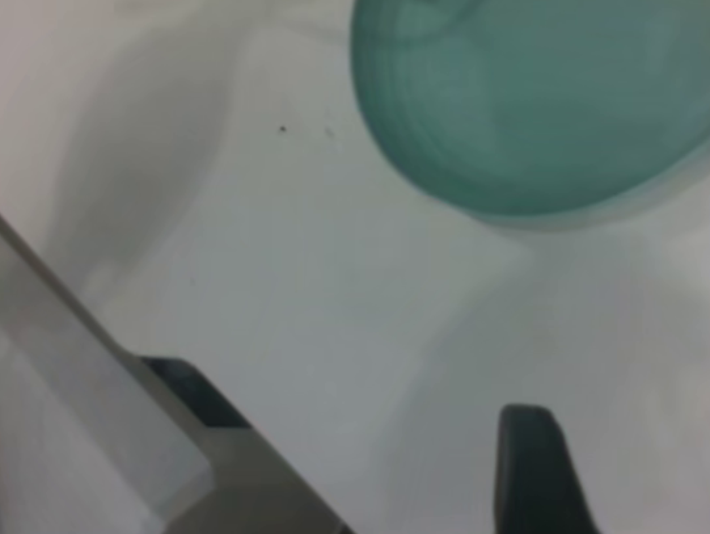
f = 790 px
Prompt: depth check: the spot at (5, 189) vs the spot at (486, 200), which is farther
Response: The spot at (5, 189)

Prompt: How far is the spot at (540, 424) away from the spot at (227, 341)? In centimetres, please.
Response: Roughly 32.7 centimeters

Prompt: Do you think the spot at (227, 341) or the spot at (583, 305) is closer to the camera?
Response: The spot at (583, 305)

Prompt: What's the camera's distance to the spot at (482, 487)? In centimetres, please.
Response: Roughly 33.5 centimeters

